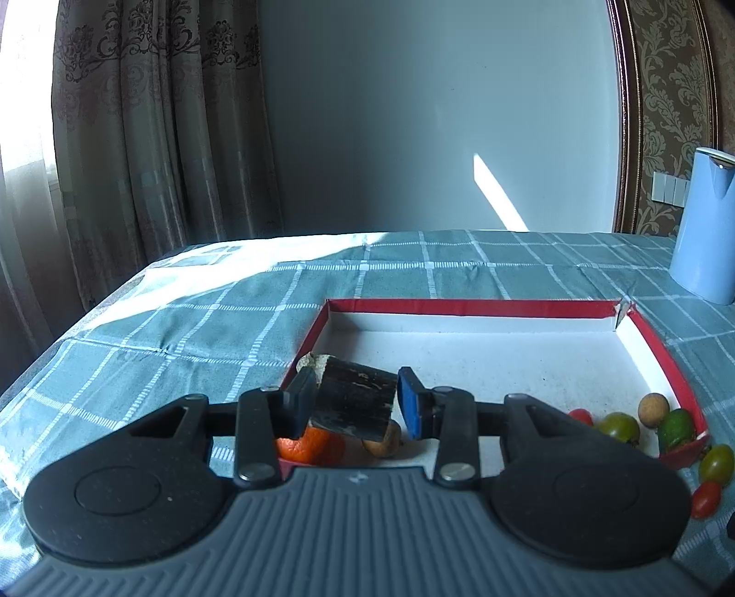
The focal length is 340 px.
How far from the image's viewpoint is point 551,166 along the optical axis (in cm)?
90.5

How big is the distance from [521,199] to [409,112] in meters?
0.462

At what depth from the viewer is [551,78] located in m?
0.775

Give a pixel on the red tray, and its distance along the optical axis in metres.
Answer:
[459,306], 0.314 metres

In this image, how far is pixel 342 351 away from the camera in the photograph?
1.020 ft

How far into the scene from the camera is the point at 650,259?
17.80 inches

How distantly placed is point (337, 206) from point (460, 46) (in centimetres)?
72.4

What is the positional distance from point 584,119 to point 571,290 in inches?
31.11

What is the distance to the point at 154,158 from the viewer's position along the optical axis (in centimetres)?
70.5

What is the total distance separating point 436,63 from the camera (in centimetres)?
89.7

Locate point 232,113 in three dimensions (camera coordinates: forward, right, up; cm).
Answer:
(100.7, -43.2, 61.0)

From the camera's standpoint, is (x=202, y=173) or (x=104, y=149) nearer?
(x=104, y=149)

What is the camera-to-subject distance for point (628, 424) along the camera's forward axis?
15.9 cm

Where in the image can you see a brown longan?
(383,443)

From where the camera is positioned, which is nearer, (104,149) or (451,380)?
(451,380)

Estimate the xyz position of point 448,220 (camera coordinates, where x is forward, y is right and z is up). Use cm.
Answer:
(111.8, 30.4, 24.1)

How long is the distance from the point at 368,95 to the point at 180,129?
0.615 m

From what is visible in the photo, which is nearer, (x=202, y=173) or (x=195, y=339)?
(x=195, y=339)

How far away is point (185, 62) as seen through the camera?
0.723 metres
